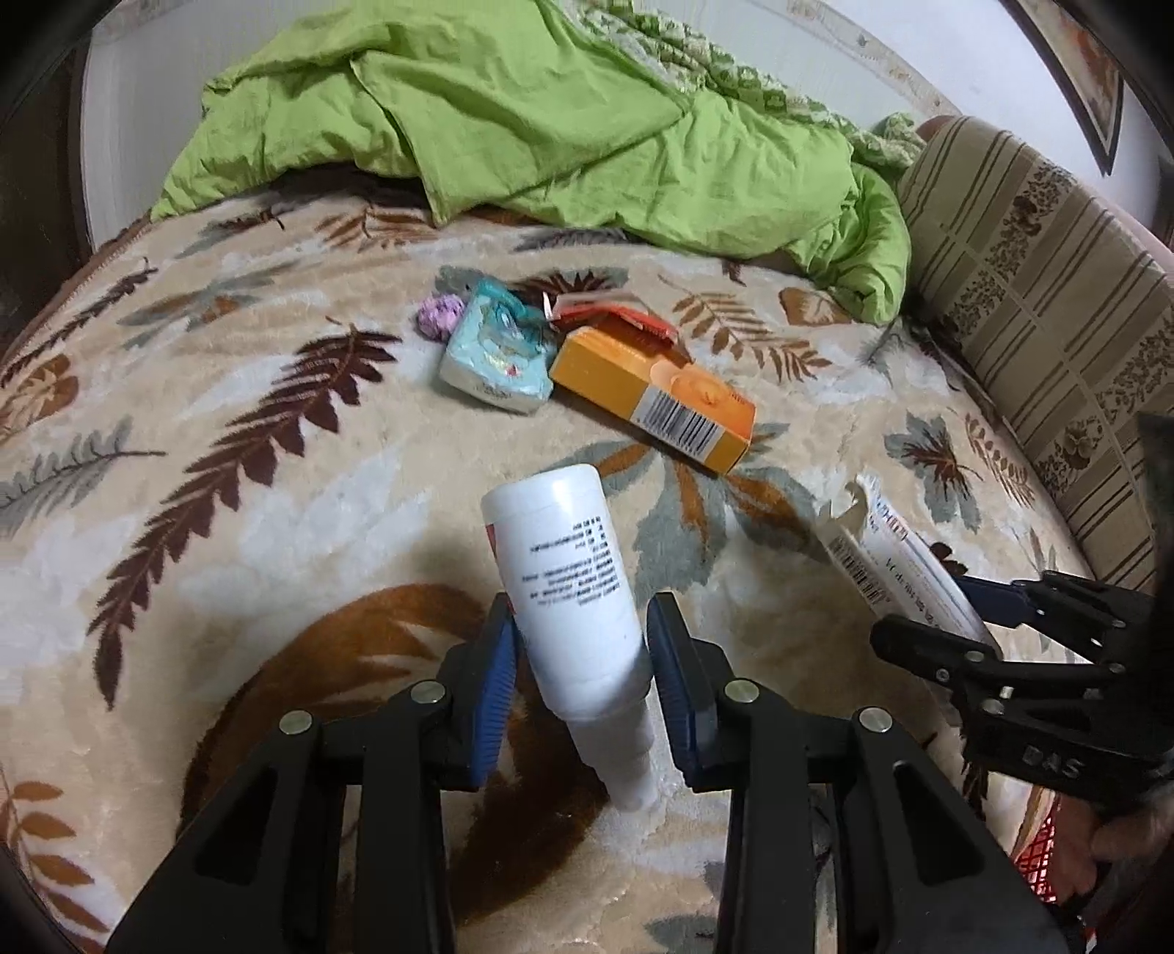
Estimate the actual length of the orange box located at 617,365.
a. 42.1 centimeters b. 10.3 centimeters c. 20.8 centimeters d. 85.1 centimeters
b. 10.3 centimeters
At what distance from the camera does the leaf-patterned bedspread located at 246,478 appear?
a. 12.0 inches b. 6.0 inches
b. 6.0 inches
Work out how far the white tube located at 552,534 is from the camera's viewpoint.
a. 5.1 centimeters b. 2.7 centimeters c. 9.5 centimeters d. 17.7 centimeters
c. 9.5 centimeters
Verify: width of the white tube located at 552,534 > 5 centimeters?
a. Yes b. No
b. No
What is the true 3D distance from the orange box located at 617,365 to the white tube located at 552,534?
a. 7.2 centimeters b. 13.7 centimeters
b. 13.7 centimeters
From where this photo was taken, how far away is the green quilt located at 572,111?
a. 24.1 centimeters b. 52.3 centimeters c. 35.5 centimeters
c. 35.5 centimeters
